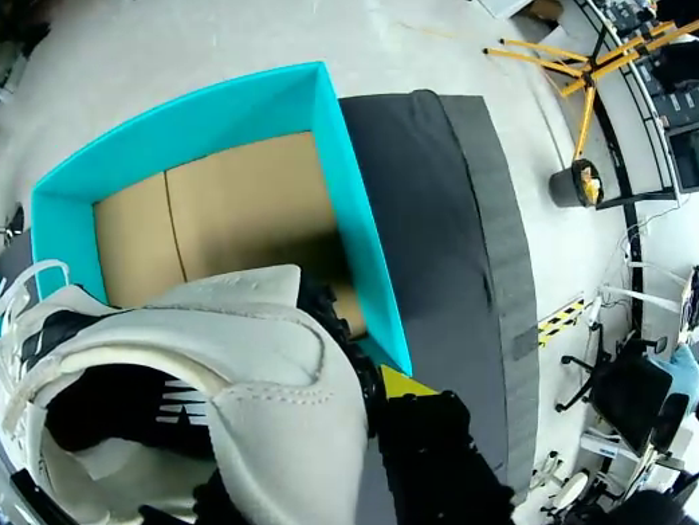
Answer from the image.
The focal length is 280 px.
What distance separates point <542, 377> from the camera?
Approx. 4.4 feet.
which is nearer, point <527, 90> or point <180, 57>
Point <180, 57>.
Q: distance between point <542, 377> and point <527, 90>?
Approx. 6.0 feet.
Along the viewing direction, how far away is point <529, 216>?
Approx. 4.2 feet.
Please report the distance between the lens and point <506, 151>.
Approx. 4.1 feet.
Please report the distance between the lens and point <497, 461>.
Approx. 1.4 feet.
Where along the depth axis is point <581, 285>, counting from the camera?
Approx. 4.5 feet.
